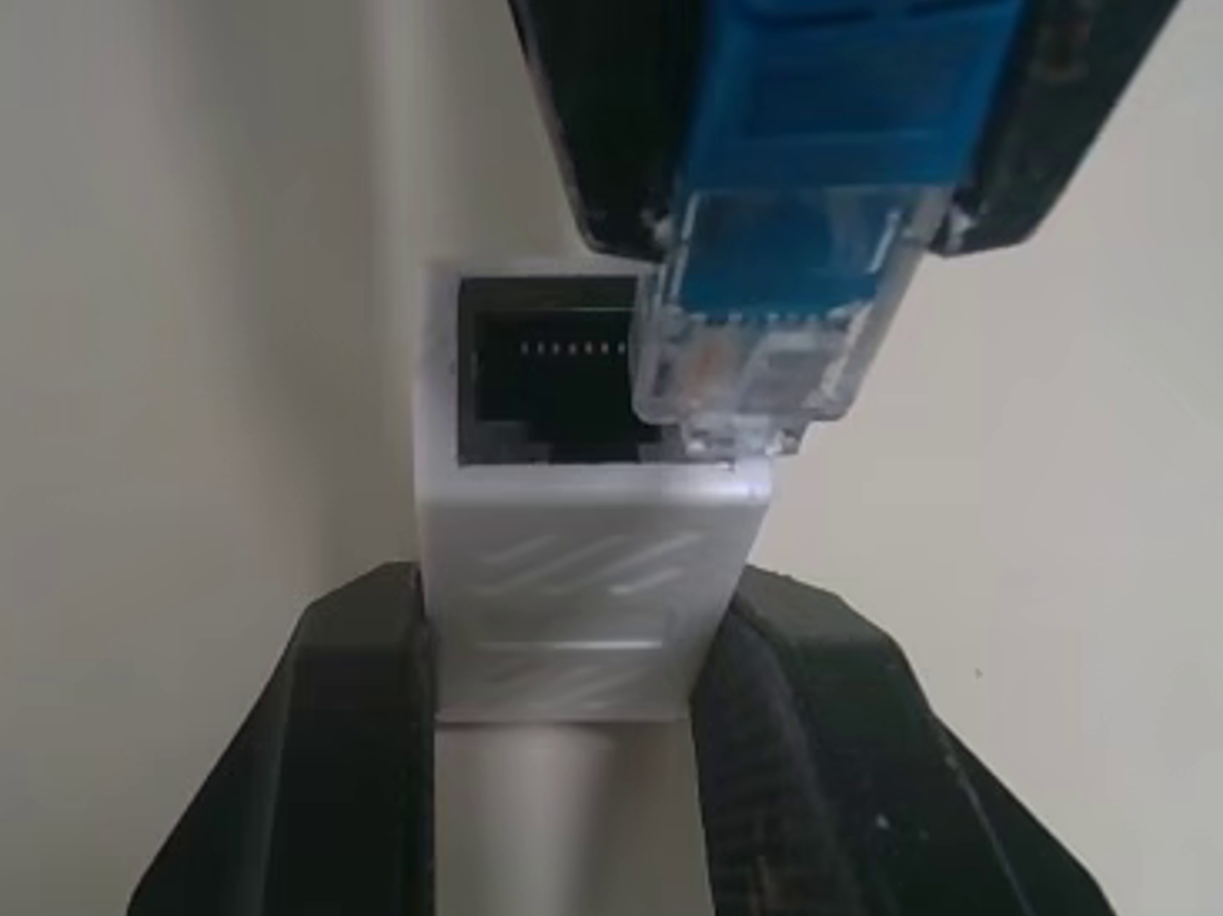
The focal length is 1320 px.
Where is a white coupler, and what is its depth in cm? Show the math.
Position in the image: (579, 559)
Edge pixels: (419, 496), (770, 496)
Apparent span = 770 - 419 = 351 px
True span: about 2.0 cm
Depth = focal length * true span / apparent span = 1320 * 2.0 / 351 = 7.5 cm
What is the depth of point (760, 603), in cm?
8.4
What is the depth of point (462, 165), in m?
0.120
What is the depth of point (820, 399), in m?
0.066
